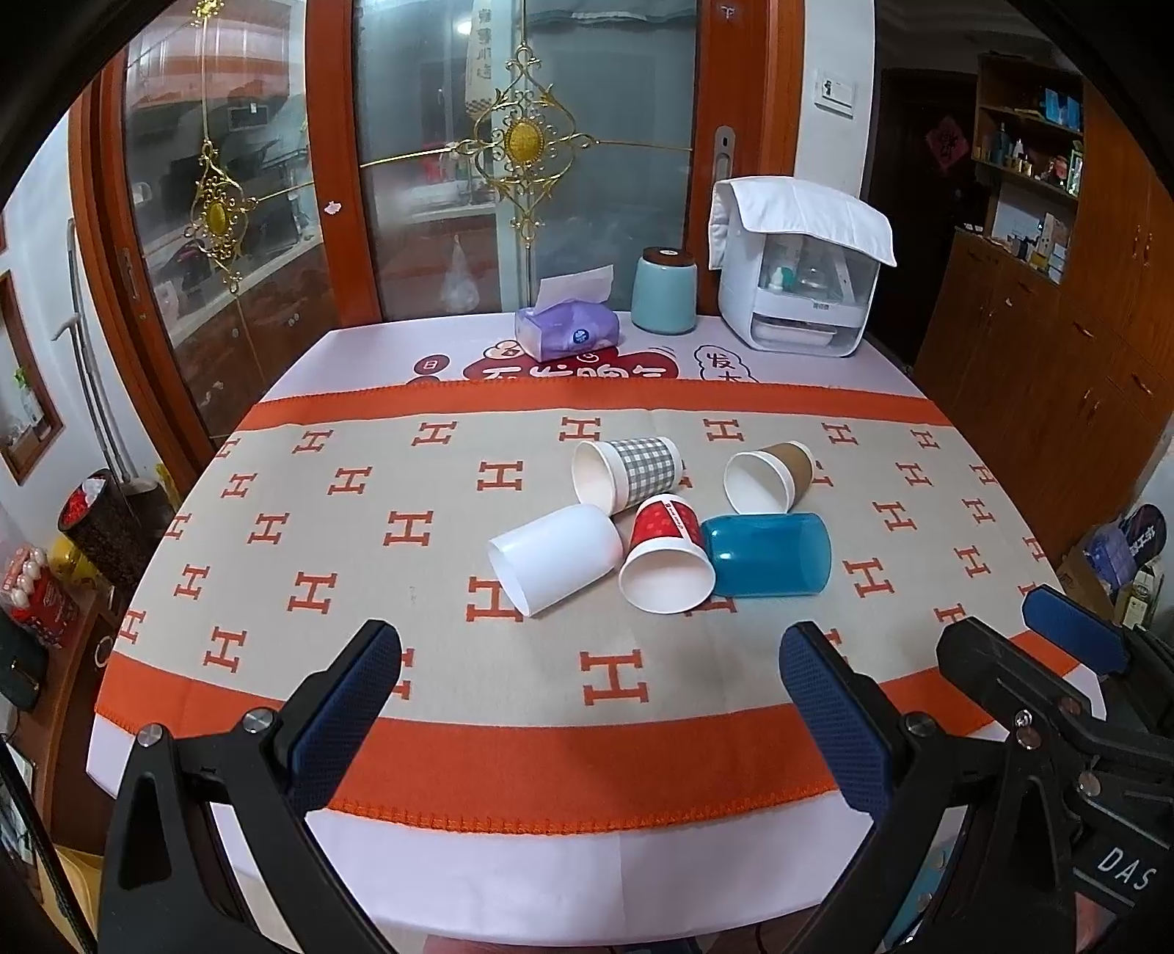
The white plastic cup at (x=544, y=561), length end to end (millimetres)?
100 millimetres
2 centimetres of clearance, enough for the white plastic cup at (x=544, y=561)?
no
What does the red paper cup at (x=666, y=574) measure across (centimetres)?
6.1 centimetres
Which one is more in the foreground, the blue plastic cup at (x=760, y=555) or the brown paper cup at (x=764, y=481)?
the blue plastic cup
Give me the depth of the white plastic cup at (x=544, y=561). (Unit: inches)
12.6 inches
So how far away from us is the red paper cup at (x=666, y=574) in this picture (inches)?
13.1 inches
